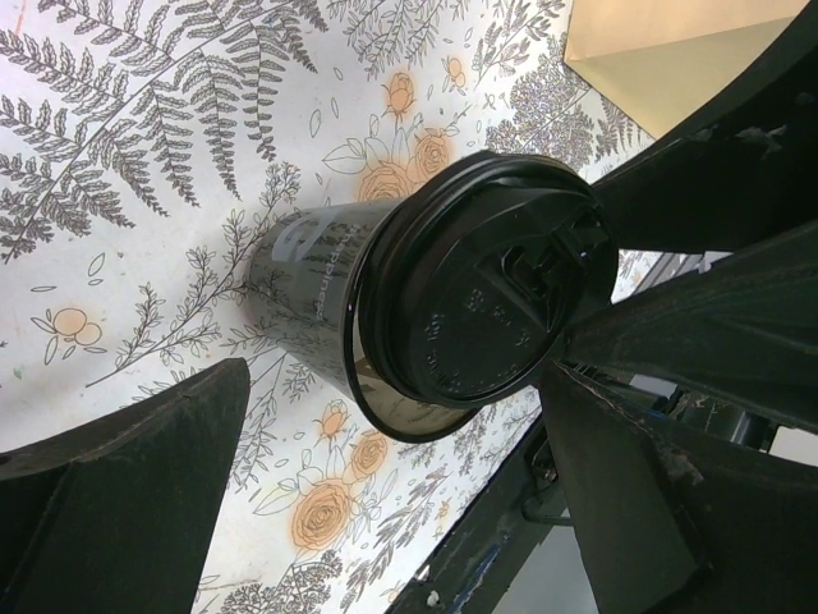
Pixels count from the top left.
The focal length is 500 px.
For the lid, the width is 3.3 in.
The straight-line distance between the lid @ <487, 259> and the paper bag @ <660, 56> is 10.7 in.
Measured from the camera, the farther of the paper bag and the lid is the paper bag.
